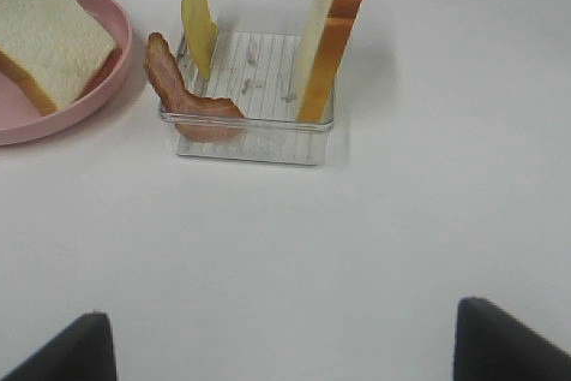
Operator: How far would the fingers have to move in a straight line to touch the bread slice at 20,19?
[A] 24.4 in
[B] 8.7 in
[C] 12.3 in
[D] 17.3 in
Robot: [D] 17.3 in
